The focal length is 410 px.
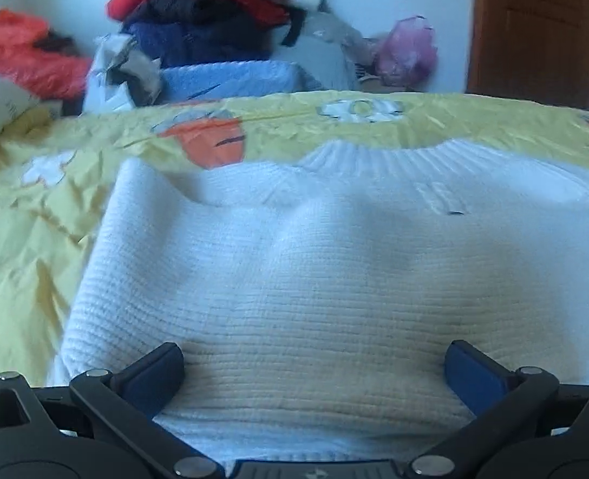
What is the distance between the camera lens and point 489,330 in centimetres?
14.8

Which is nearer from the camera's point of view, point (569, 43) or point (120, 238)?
point (120, 238)

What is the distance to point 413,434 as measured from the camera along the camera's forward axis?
115 millimetres

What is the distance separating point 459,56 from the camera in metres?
1.877

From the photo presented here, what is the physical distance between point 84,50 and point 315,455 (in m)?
2.593

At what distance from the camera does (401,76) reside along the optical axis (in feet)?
5.494

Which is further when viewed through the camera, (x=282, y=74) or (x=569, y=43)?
(x=569, y=43)

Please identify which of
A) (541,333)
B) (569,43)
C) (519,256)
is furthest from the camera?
(569,43)

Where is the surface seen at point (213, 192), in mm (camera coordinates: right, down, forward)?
(-55, -32, 271)

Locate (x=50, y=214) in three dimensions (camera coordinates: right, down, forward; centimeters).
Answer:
(-17.8, -1.9, 25.7)

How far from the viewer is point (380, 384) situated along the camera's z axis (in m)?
0.129

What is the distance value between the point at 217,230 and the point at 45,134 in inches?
14.67

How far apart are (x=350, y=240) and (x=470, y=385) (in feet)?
0.330

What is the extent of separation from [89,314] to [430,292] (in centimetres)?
14.5

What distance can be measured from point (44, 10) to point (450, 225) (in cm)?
275.1

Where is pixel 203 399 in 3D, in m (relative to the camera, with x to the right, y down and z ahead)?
(-0.031, 0.053, 0.126)

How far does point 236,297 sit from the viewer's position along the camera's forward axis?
6.75 inches

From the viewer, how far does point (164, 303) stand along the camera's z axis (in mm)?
167

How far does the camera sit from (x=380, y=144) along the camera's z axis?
13.54 inches

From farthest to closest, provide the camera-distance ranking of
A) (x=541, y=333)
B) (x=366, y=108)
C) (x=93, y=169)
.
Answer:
1. (x=366, y=108)
2. (x=93, y=169)
3. (x=541, y=333)

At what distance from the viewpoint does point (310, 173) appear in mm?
287

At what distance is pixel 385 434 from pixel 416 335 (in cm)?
4.4
